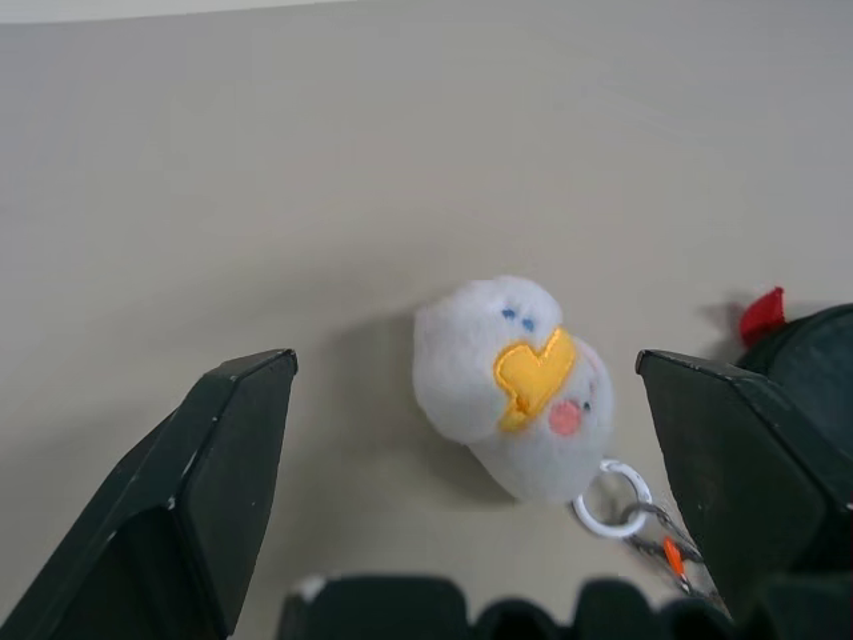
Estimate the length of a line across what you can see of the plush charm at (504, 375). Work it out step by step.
Physical size ≈ 6.5 cm
Opposite edges: (445, 299), (588, 484)
Size in the image = √((588 - 445)² + (484 - 299)²) = 234 px
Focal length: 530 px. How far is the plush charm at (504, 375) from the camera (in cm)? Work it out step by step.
Depth = focal length · physical size / size in the image = 530 · 6.5 / 234 = 14.7 cm
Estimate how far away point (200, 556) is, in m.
0.062
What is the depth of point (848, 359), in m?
0.197
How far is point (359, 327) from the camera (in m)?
0.177
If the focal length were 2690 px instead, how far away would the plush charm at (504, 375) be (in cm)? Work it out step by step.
Depth = focal length · physical size / size in the image = 2690 · 6.5 / 234 = 74.7 cm
